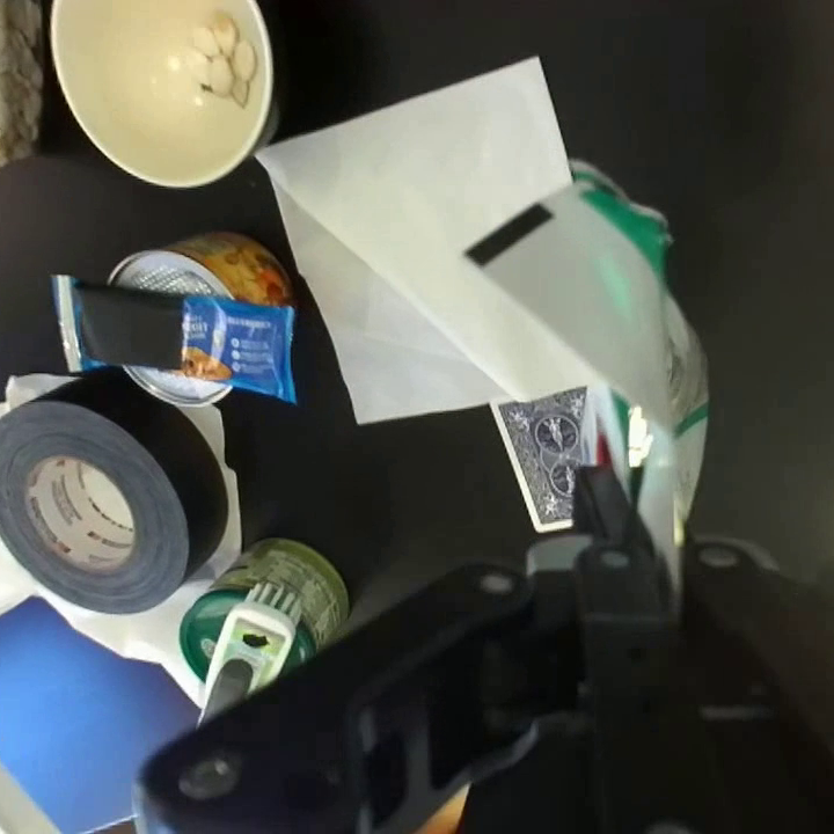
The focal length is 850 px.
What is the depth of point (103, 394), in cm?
52.6
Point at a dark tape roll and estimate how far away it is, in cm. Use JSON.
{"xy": [101, 473], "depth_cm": 52.3}
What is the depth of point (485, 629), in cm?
11.2
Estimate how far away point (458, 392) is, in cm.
48.6
